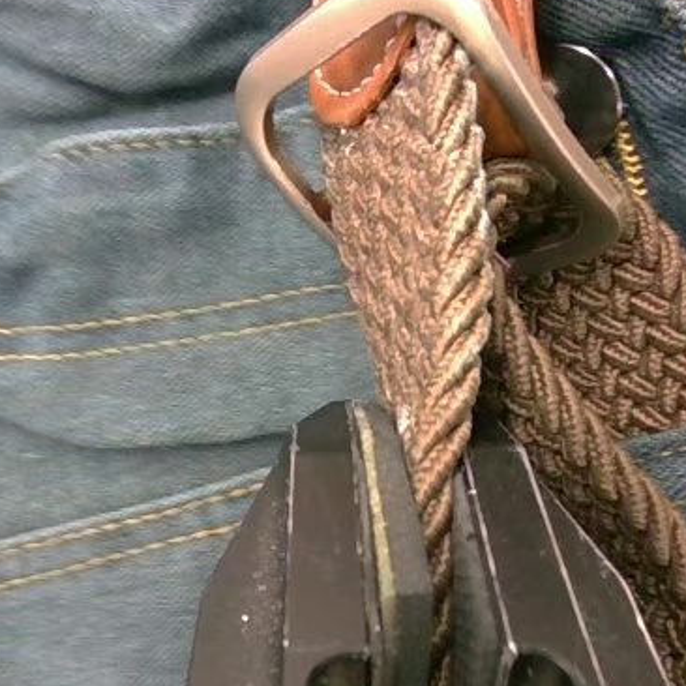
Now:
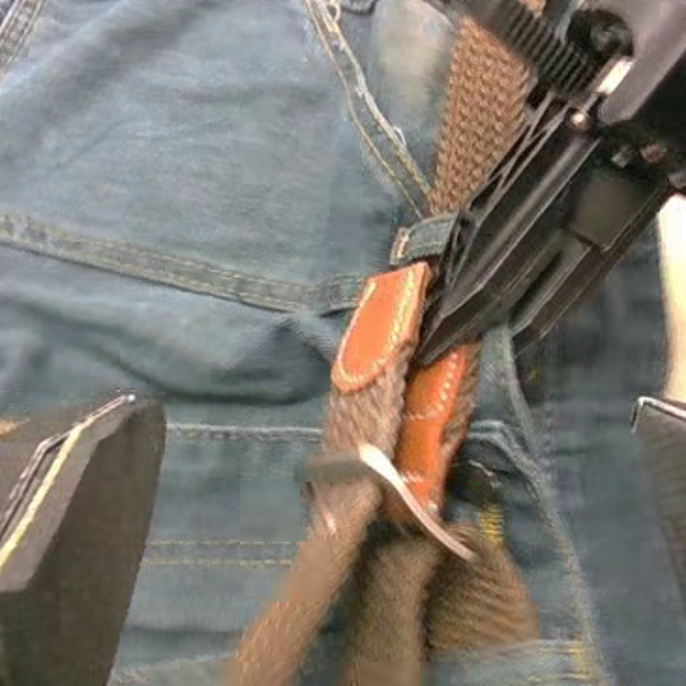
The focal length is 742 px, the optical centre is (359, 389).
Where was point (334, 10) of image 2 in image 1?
out of view
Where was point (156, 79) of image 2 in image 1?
out of view
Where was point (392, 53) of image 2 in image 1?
out of view
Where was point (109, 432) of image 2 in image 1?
on the gripper
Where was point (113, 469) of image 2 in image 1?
on the gripper
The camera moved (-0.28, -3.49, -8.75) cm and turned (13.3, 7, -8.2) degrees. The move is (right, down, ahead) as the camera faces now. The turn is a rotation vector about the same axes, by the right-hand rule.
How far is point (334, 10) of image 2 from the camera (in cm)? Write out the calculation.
Match in image 1: out of view, so can't triangulate
Estimated depth ≈ 29.2 cm
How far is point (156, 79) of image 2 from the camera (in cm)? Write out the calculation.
Match in image 1: out of view, so can't triangulate
Estimated depth ≈ 28.7 cm
